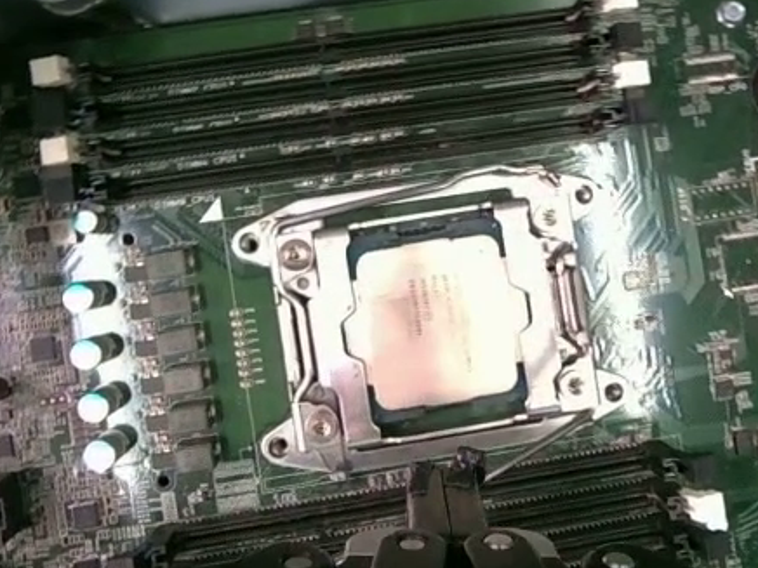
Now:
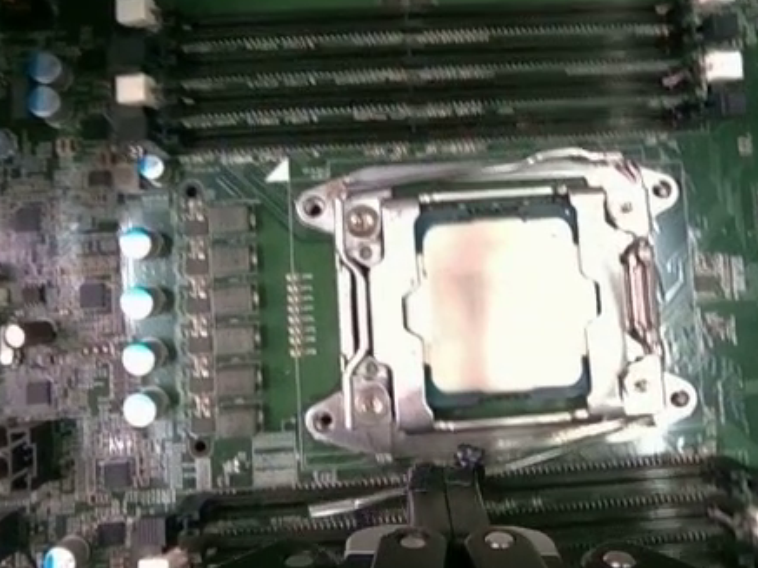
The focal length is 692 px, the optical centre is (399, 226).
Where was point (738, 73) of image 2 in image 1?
[644, 80]
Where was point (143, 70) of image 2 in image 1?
[65, 128]
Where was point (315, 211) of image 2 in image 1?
[251, 247]
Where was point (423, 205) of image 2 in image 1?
[353, 233]
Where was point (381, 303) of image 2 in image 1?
[321, 330]
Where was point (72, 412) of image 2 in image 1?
[36, 461]
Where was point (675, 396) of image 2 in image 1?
[609, 391]
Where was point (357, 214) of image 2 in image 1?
[290, 248]
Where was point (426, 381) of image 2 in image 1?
[371, 400]
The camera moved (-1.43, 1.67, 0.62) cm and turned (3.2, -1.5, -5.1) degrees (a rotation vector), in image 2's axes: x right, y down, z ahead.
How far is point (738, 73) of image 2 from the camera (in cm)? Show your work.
In image 1: (644, 80)
Lens distortion: small
Corrected for the turn = (644, 80) rotated by (-3.2, 1.5, 5.1) degrees = (673, 142)
Disparity in y = 142 - 73 = 69 px
Pixels from centre = 142 - 226 = -84 px
Depth = (focal length · move down - pixels from centre · move ahead) / disparity = (692 · 1.67 - (-84) · 0.62) / 69 = (1155.64 - (-52.08)) / 69 = 1207.72 / 69 = 17.5 cm
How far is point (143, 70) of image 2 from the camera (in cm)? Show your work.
In image 1: (65, 128)
Lens distortion: small
Corrected for the turn = (65, 128) rotated by (-3.2, 1.5, 5.1) degrees = (97, 140)
Disparity in y = 140 - 70 = 70 px
Pixels from centre = 140 - 226 = -86 px
Depth = (focal length · move down - pixels from centre · move ahead) / disparity = (692 · 1.67 - (-86) · 0.62) / 70 = (1155.64 - (-53.32)) / 70 = 1208.96 / 70 = 17.3 cm
